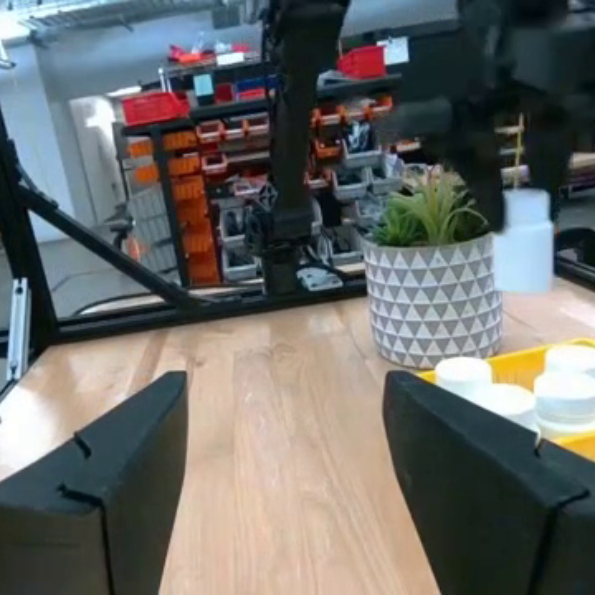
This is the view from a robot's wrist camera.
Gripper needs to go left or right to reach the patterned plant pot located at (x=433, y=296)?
Right

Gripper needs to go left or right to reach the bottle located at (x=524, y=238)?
Right

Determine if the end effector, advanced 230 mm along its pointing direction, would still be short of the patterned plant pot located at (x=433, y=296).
Yes

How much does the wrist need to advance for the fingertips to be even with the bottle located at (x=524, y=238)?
281 mm

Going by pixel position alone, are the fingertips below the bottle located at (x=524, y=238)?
Yes

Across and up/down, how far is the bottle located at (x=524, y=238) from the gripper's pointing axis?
199 mm right, then 38 mm down

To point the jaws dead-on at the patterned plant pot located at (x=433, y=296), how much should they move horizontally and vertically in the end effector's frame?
175 mm right, then 118 mm down

